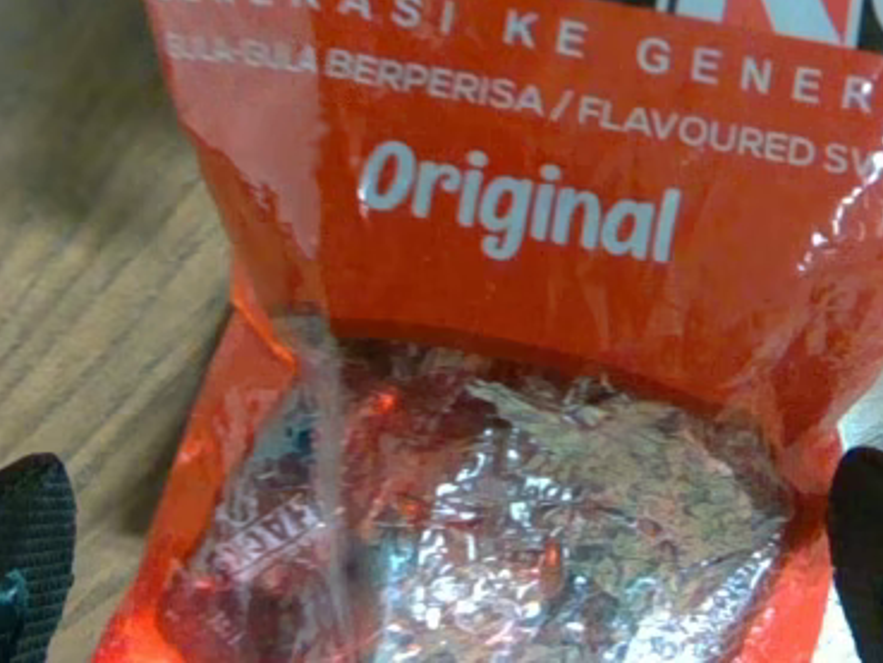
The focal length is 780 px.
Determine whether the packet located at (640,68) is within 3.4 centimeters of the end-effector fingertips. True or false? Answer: false
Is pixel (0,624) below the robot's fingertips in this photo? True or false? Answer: true
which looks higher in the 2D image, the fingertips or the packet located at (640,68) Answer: the packet located at (640,68)
